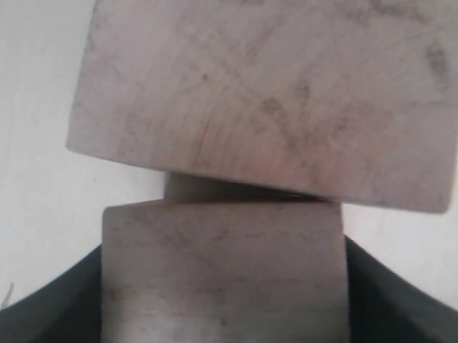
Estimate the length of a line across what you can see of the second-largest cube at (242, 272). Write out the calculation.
Physical size ≈ 5.6 cm
Edges: (102, 272), (346, 272)
Size in pixels = 346 - 102 = 244 px
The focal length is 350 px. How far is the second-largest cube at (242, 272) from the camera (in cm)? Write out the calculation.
Depth = focal length · physical size / size in pixels = 350 · 5.6 / 244 = 8.0 cm
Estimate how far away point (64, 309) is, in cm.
7.1
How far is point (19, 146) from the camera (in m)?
0.148
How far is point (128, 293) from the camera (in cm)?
8.1
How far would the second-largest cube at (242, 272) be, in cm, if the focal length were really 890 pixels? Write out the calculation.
Depth = focal length · physical size / size in pixels = 890 · 5.6 / 244 = 20.4 cm
